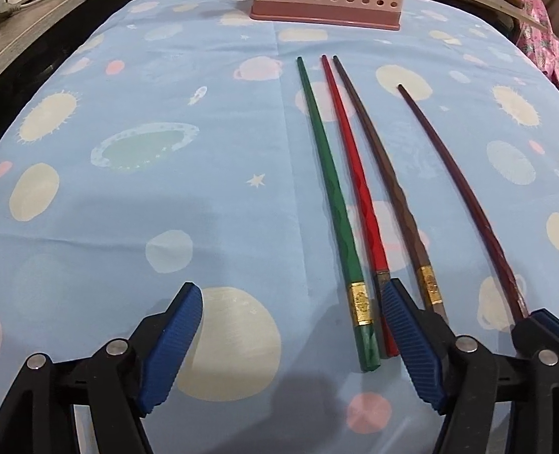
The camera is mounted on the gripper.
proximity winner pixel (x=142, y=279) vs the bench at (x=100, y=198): pixel (x=142, y=279)
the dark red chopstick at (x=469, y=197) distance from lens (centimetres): 16.4
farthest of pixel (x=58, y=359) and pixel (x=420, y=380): pixel (x=58, y=359)
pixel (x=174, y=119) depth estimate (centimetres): 19.3
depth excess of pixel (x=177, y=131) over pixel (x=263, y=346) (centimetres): 6.4
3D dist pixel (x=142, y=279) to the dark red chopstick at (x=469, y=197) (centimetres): 19.0
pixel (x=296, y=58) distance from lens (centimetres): 23.9
